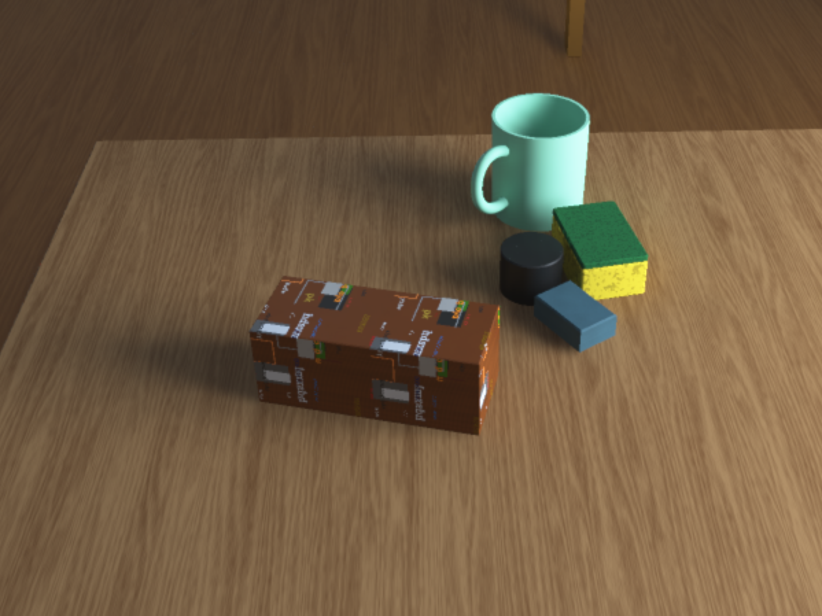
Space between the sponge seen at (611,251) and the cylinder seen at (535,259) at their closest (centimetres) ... 0.8
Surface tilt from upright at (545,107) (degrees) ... 0
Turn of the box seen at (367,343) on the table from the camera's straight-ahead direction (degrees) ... 73
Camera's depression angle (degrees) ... 38
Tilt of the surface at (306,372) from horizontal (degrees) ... 90
